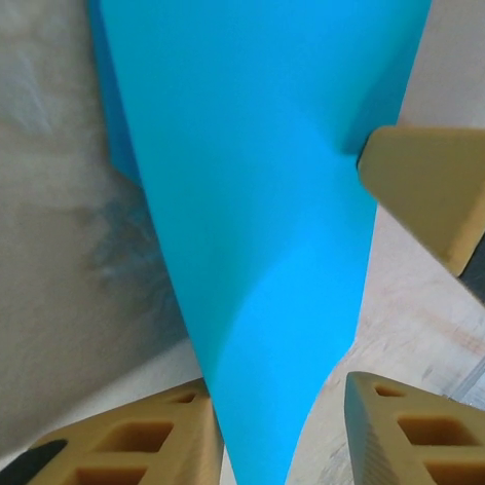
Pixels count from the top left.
Which way, and how far, should the hand shift sideways to be centered on the blue paper at (x=252, y=100)? -> Around 0.7 cm left.
How far in front of the end effector tip, along its axis, is the blue paper at (x=252, y=100)? -> About 2.2 cm along the axis.
